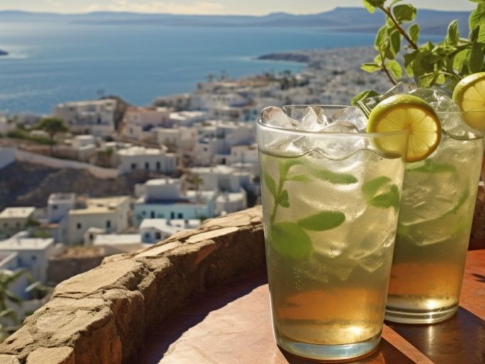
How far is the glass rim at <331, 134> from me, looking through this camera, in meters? Depth: 0.598 meters.
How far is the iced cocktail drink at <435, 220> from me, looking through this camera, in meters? Depth: 0.688 meters.
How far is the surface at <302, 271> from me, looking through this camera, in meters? Depth: 0.627 meters.
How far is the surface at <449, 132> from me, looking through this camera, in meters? Depth: 0.674 meters.
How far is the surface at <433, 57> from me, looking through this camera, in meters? Depth: 0.763 meters.
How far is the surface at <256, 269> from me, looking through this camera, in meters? Depth: 0.821 meters.
